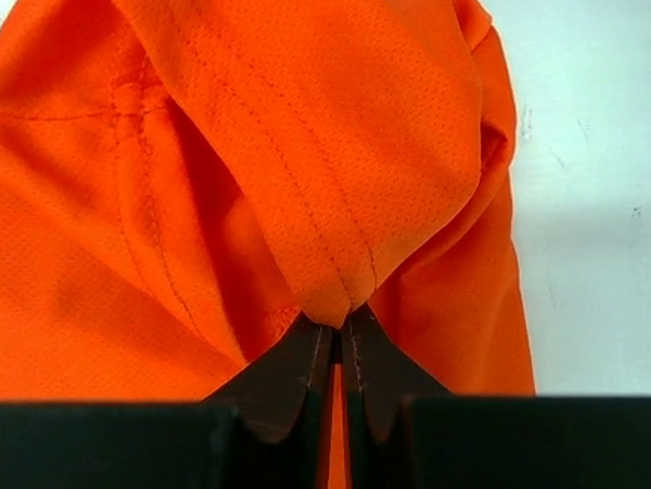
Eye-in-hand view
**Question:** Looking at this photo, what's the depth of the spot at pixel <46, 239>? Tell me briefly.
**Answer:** The depth is 15.3 centimeters.

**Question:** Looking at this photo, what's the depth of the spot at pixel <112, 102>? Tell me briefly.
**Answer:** The depth is 14.4 centimeters.

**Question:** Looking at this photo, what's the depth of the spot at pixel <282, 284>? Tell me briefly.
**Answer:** The depth is 14.3 centimeters.

